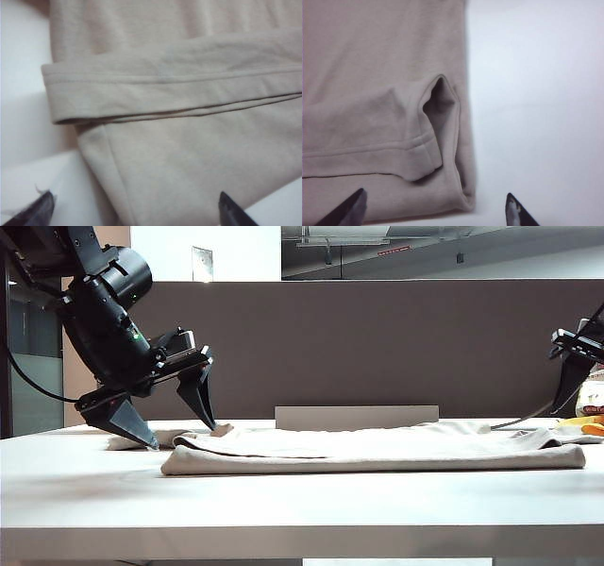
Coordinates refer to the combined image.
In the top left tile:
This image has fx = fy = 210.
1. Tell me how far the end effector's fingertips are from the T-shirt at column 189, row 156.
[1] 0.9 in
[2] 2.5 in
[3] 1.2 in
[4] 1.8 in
2
